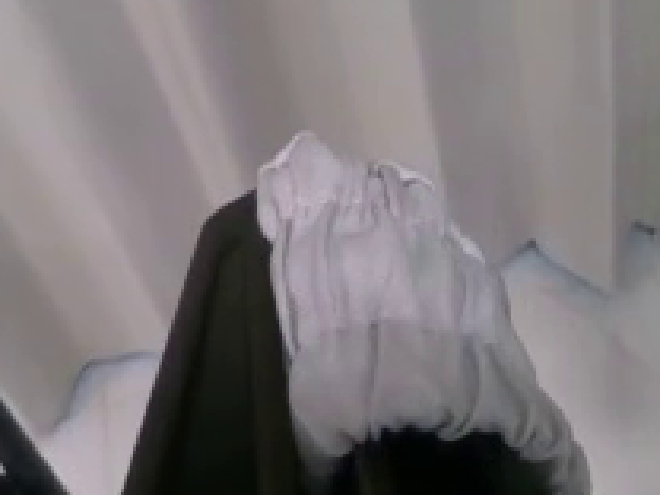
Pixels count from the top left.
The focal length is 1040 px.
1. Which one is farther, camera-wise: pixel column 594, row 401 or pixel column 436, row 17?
Pixel column 594, row 401.
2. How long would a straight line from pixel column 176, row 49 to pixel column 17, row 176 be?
0.28 m.
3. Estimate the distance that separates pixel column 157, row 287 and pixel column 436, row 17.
0.51 m.
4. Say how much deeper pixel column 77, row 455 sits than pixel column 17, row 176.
0.20 m.
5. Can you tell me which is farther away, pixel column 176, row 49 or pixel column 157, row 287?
Pixel column 157, row 287.
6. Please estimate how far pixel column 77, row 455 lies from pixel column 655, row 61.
0.90 m.
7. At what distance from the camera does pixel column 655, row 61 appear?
1.24 m.
